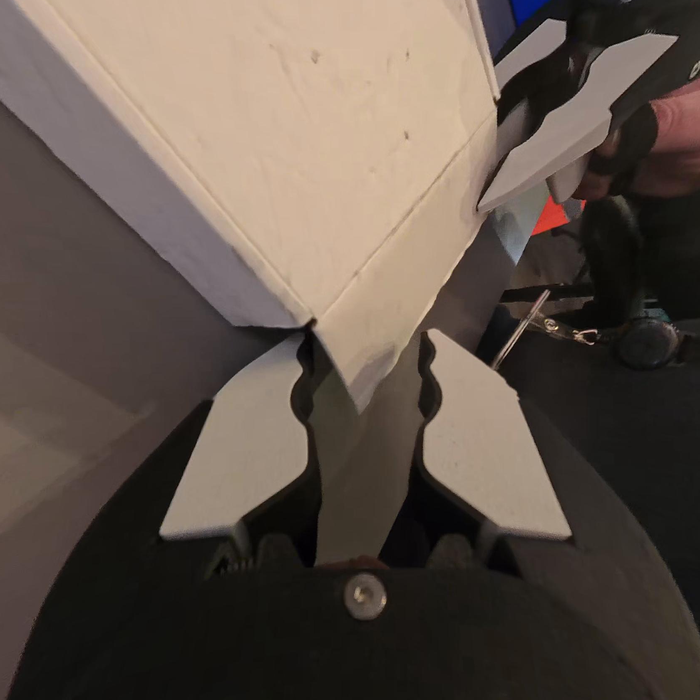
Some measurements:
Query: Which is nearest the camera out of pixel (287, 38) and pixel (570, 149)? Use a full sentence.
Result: For pixel (287, 38) versus pixel (570, 149), closer to the camera is pixel (287, 38).
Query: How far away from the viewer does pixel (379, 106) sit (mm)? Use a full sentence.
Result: The z-distance from the camera to pixel (379, 106) is 105 millimeters.
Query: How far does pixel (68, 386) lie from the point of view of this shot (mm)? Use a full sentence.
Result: Measured from the camera, pixel (68, 386) is 107 millimeters away.
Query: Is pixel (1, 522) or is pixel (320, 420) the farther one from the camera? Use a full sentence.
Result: Depth comparison of pixel (1, 522) and pixel (320, 420): the farther is pixel (320, 420).
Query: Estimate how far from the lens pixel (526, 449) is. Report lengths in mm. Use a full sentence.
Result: Pixel (526, 449) lies at roughly 74 millimeters from the camera.
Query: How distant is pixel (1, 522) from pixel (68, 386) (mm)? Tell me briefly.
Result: Straight-line distance, pixel (68, 386) to pixel (1, 522): 40 millimeters.
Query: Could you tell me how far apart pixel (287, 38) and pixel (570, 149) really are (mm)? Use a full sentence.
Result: The distance separating pixel (287, 38) and pixel (570, 149) is roughly 141 millimeters.
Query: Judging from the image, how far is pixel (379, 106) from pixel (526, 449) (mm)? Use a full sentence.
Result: Measured in 3D, the distance from pixel (379, 106) to pixel (526, 449) is 105 millimeters.
